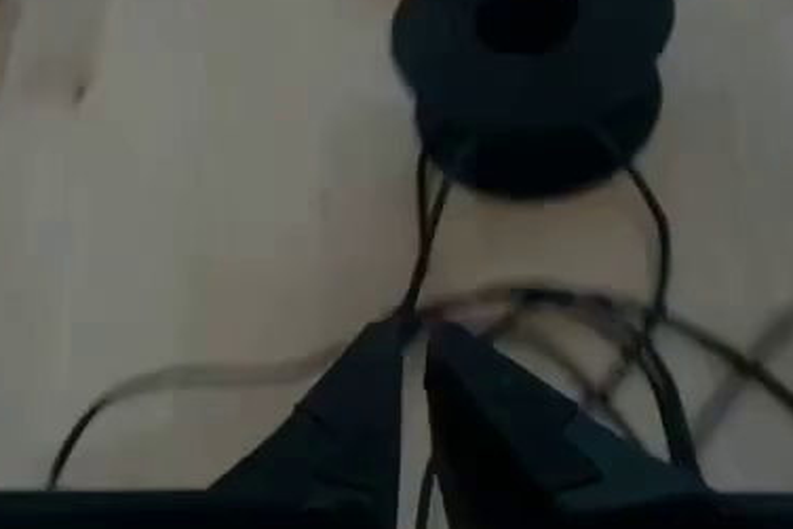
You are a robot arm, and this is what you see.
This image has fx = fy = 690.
how far the small black puck-like spool from gripper fingers
Measure in inches. Answer in a sentence.
=> It measures 4.1 in.
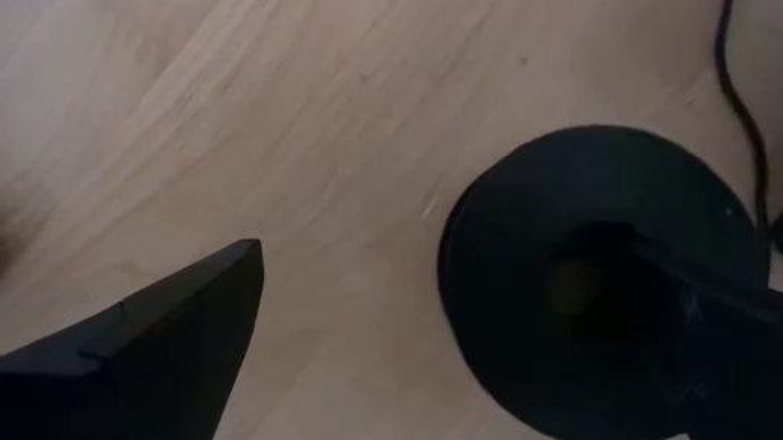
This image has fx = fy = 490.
how far the small black spool from gripper fingers
Measure in inches. Answer in a sentence.
=> It measures 1.5 in.
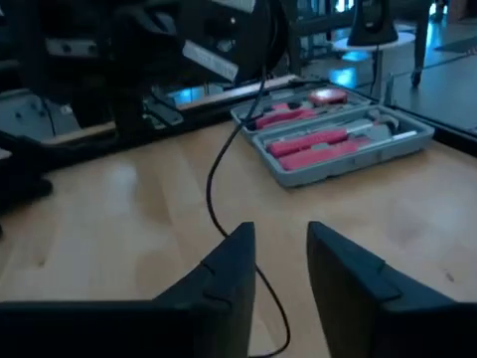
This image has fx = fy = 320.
how far the grey tool tray near [397, 148] from gripper fingers
Measure in inches. Answer in a sentence.
=> It measures 12.6 in.
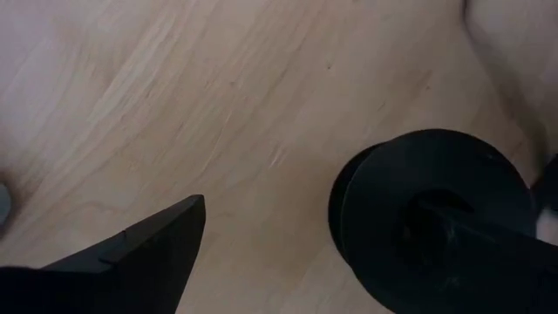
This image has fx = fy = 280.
how far the round black spool from gripper fingers
Measure in inches. Answer in a sentence.
=> It measures 1.9 in.
